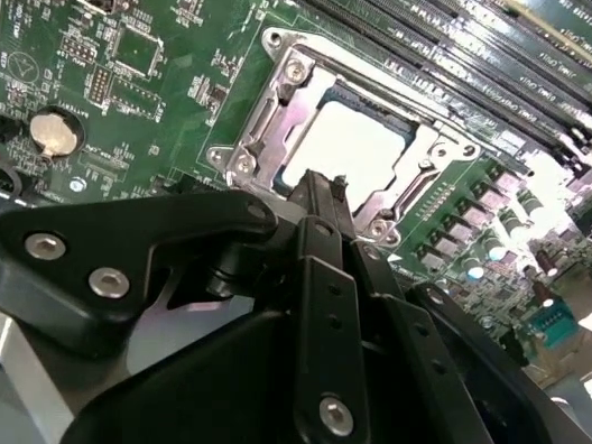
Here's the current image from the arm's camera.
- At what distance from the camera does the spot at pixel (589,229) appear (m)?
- 0.205 meters
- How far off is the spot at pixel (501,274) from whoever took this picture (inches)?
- 9.2 inches
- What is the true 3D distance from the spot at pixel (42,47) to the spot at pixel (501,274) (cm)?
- 23.7 centimeters
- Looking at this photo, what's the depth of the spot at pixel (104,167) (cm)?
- 20.2 centimeters
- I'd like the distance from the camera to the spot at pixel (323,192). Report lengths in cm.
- 14.7 centimeters
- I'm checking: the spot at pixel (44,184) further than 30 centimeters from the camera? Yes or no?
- No
